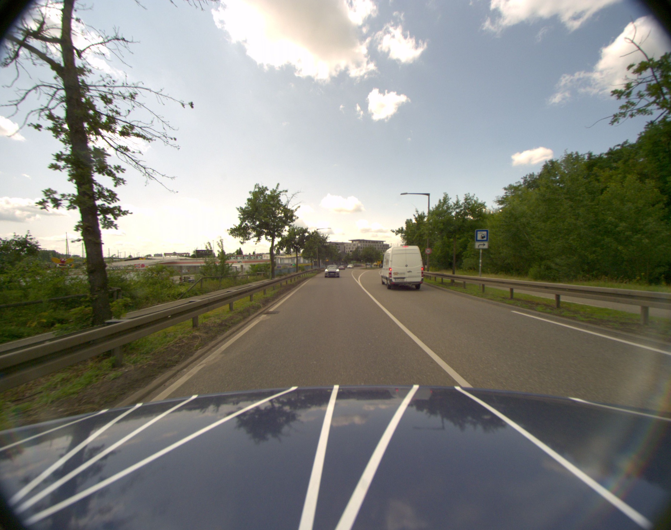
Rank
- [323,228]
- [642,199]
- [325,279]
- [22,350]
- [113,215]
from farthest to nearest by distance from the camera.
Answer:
[323,228]
[325,279]
[642,199]
[22,350]
[113,215]

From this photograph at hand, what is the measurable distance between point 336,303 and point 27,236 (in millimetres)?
11194

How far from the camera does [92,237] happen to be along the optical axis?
3805 millimetres

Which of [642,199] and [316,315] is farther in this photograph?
[642,199]

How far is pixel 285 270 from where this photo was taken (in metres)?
35.2

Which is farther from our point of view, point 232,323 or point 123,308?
point 232,323

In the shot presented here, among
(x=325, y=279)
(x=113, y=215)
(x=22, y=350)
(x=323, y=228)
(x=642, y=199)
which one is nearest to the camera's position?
(x=113, y=215)

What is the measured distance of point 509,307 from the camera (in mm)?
7938

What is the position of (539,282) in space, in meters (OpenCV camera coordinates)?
(13.00, 0.98, 15.09)

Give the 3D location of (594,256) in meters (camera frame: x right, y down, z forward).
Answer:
(13.44, -0.60, 12.28)

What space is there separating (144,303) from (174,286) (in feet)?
10.4

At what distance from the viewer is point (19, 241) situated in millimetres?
8014

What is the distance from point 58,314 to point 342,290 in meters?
11.7

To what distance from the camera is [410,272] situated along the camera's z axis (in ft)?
39.1

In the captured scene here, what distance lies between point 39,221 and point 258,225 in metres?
12.7

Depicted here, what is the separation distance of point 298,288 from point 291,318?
925 centimetres

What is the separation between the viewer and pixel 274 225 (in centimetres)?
1480

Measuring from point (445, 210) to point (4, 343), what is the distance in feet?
63.9

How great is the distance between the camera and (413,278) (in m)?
11.9

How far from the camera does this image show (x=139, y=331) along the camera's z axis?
11.0 feet

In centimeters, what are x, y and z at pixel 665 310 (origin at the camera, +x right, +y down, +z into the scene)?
(604, 78, 433)

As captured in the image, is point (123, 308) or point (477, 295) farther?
point (477, 295)

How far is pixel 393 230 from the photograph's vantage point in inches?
1160
